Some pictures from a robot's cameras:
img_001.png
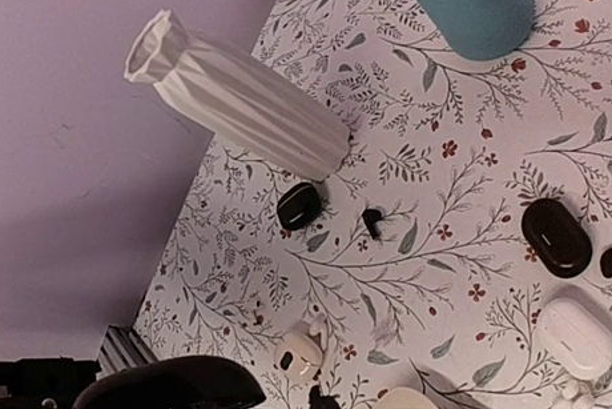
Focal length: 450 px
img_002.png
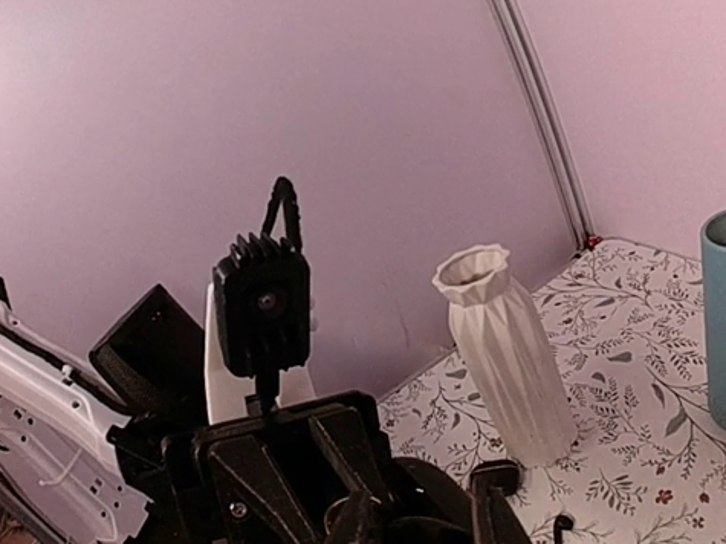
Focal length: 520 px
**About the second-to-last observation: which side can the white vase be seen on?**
left

